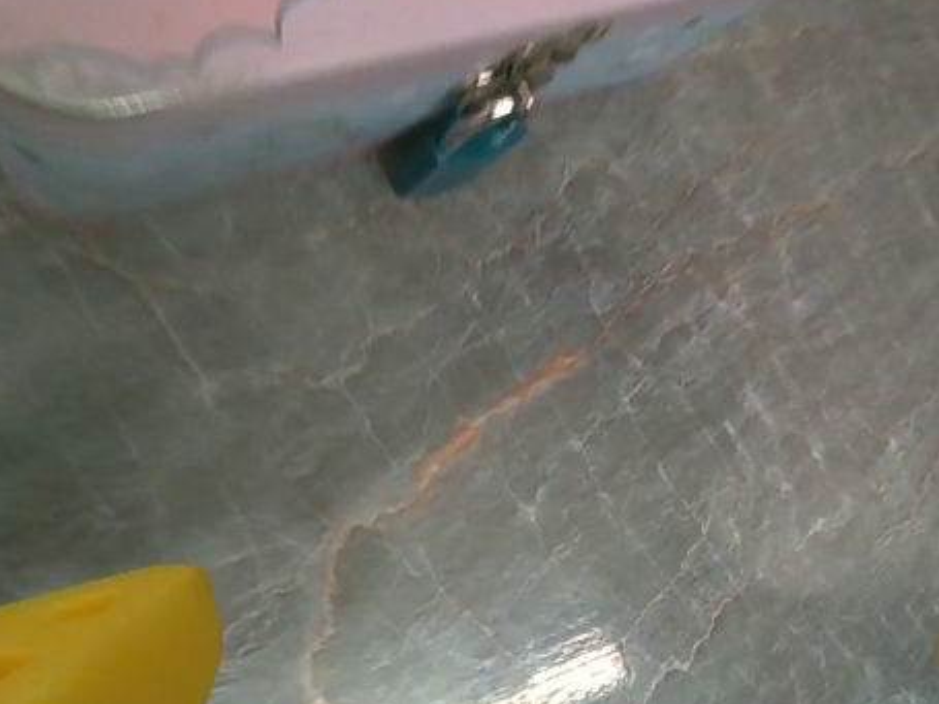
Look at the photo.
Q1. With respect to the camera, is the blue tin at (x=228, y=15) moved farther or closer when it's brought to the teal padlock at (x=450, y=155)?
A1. farther

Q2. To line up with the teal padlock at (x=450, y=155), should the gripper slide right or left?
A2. left

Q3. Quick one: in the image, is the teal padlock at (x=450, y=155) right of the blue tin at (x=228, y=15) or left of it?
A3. right

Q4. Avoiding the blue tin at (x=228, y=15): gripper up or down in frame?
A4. down

